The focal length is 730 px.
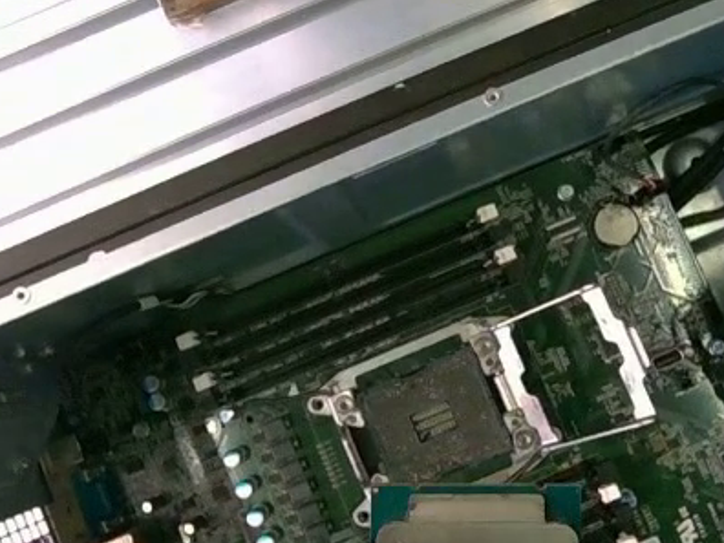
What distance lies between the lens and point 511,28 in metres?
0.358

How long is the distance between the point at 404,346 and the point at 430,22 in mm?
164

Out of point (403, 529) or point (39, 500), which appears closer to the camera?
point (403, 529)

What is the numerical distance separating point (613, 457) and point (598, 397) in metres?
0.028

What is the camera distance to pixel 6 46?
39.2 centimetres

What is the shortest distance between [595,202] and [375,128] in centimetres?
17.3

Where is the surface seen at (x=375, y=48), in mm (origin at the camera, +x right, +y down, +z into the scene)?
(8, -113, 371)

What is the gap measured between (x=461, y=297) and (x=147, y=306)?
0.451 ft

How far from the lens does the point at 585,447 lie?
0.324 metres

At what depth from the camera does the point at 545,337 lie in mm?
332

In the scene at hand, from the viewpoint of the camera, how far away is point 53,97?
15.22 inches

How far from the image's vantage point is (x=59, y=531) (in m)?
0.315

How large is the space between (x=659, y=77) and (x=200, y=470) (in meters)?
0.263

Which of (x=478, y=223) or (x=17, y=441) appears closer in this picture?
(x=17, y=441)

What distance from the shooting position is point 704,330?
32.3 cm

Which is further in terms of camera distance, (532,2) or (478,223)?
(532,2)

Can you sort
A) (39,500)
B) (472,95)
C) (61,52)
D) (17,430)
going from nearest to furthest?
(472,95) → (17,430) → (39,500) → (61,52)

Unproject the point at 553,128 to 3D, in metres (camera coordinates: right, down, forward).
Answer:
(0.077, -0.057, 0.286)

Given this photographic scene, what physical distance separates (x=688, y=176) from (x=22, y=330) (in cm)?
29.5

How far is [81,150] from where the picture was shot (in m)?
0.382

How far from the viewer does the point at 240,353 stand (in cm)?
34.5

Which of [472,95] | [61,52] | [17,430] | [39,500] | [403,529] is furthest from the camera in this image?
[61,52]

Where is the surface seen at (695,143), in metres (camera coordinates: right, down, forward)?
(0.166, -0.064, 0.348)
